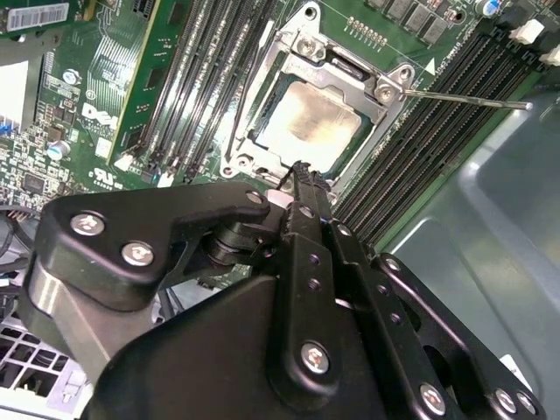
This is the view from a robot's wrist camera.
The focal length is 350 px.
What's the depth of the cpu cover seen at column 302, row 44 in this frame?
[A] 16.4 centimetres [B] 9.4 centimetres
A
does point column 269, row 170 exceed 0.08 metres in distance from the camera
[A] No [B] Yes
B
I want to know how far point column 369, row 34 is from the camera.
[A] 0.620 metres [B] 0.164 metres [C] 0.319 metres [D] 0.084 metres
B
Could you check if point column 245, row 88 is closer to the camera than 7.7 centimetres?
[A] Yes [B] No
B
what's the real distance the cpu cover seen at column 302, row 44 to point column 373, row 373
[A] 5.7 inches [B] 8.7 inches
A
